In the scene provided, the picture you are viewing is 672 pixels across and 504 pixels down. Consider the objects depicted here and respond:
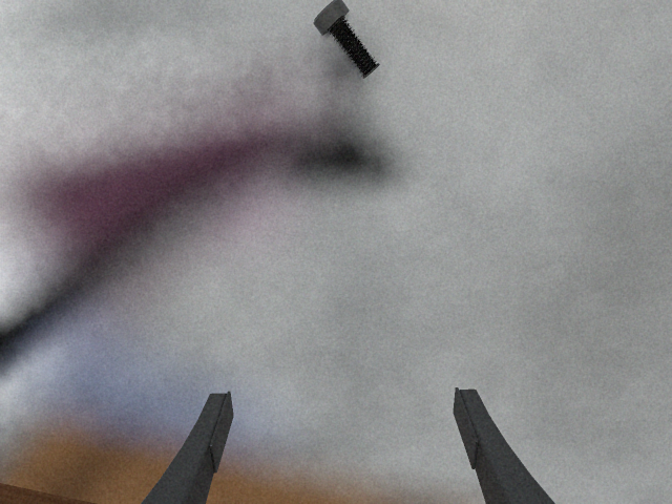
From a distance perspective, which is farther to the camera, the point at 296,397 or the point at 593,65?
the point at 296,397

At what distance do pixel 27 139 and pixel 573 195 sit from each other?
10.95 inches

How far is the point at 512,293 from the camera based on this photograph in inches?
9.87

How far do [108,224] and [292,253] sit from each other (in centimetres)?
10.0

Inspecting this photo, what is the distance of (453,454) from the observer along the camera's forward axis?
29.8 centimetres

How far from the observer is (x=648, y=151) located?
0.219 metres

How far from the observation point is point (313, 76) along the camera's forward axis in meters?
0.209

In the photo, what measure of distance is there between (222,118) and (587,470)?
0.322 meters

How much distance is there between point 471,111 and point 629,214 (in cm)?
10.2

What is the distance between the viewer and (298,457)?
0.988 ft

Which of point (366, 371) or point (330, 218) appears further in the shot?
point (366, 371)

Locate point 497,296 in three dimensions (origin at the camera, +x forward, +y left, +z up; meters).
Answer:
(0.252, -0.091, -0.025)

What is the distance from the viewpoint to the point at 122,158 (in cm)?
22.5

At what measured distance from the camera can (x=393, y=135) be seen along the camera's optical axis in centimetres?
21.9

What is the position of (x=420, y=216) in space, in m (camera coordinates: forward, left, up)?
(0.234, -0.045, 0.019)

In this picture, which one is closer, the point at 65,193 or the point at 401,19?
the point at 401,19

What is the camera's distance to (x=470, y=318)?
25.7cm

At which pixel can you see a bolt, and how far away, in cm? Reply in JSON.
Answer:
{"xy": [344, 35], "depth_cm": 19.1}
